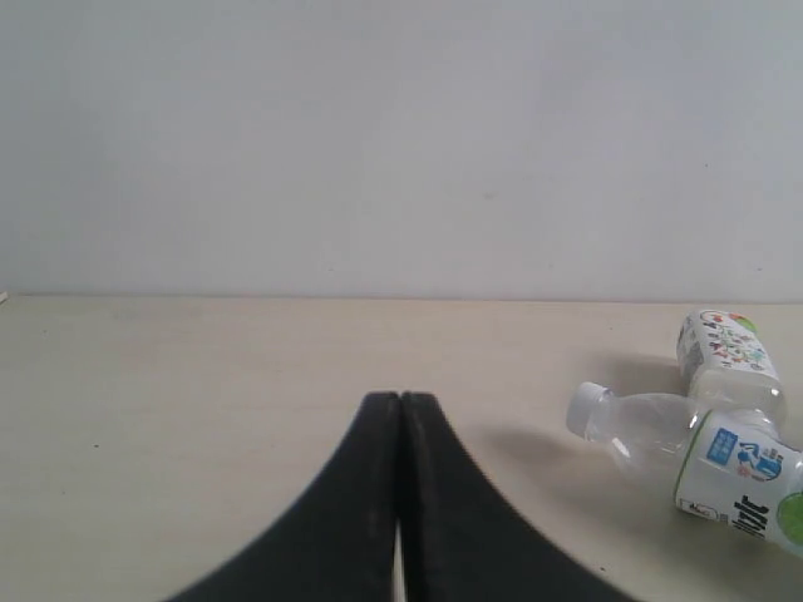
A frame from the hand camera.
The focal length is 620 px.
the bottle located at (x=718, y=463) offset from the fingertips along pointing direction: 0.191 metres
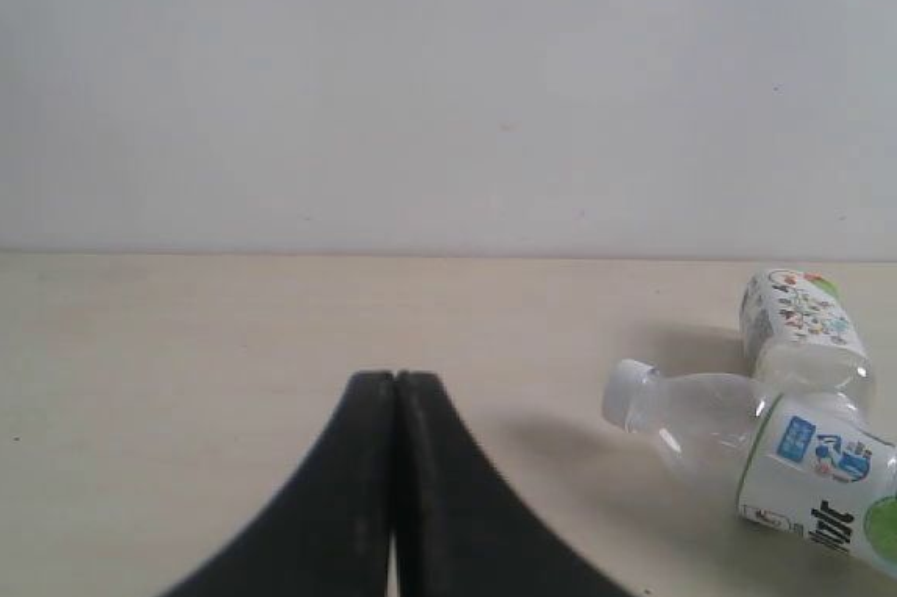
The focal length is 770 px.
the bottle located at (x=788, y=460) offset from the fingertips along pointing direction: 0.192 metres
